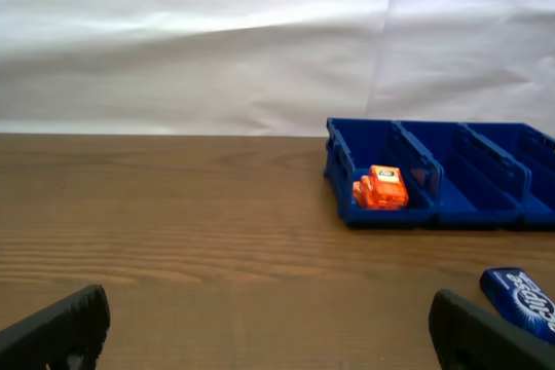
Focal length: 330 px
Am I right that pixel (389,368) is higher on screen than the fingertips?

No.

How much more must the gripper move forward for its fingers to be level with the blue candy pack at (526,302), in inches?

5.7 inches or so.

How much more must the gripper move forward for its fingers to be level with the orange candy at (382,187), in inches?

11.3 inches or so.

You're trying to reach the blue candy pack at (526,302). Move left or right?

The answer is right.

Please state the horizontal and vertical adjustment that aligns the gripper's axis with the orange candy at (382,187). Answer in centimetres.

Aligning the claw with the orange candy at (382,187) in the tool frame takes 12.4 centimetres to the right and 10.3 centimetres down.

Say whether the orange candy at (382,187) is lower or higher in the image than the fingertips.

The orange candy at (382,187) is higher in the image.

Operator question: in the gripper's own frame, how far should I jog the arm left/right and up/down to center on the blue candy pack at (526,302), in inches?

You'd move 8.3 inches to the right and 5.3 inches down.

